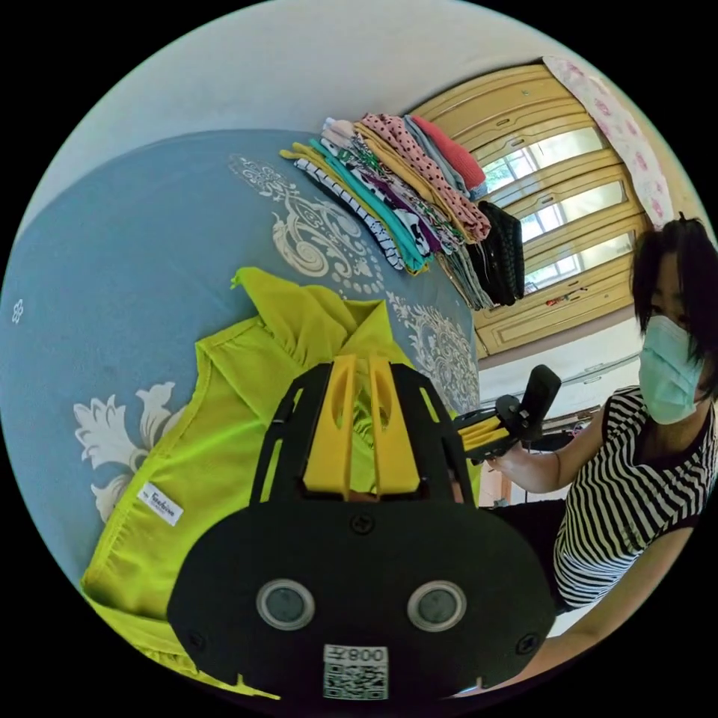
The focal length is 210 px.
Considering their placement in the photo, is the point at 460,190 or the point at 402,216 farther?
the point at 460,190

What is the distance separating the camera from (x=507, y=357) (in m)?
1.768

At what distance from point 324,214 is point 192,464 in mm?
450

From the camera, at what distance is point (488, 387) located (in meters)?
2.117

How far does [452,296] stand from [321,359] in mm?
758

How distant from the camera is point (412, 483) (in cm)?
6.2

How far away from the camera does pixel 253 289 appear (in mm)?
174

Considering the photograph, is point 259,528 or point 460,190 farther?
point 460,190

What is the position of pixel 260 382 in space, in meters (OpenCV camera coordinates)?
(-0.096, 0.015, 0.185)

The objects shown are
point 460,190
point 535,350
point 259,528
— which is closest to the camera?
point 259,528

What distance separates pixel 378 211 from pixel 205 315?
1.308 ft

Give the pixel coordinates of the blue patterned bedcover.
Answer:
[111,260]

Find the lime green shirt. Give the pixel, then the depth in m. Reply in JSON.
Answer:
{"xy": [247, 418], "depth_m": 0.172}

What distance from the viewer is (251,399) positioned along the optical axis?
0.176 meters

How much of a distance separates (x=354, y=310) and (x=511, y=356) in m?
2.052

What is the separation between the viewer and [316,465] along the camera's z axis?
0.067 meters

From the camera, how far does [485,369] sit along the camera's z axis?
192.3 cm

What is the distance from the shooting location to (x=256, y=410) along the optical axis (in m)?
0.176

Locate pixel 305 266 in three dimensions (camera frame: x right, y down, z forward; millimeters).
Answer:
(-83, -146, 281)
